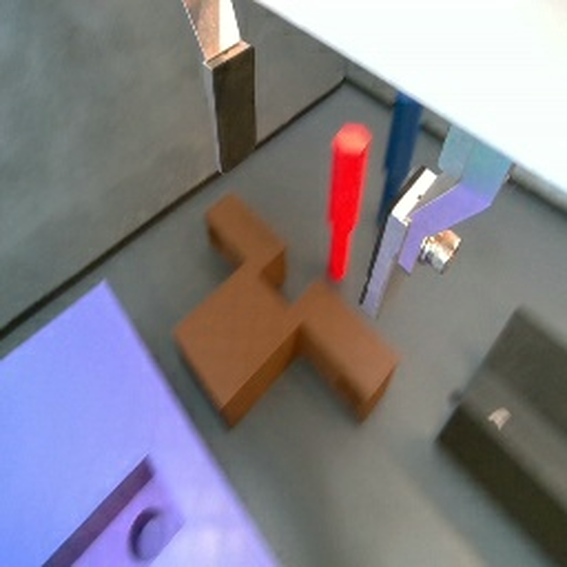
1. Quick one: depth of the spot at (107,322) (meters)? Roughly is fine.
0.22 m.
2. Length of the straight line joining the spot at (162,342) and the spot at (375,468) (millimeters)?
171 mm.
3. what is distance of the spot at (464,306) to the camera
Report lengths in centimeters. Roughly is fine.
28 cm.
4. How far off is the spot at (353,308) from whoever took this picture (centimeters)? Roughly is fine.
28 cm.
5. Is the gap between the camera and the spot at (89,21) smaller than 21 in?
Yes.
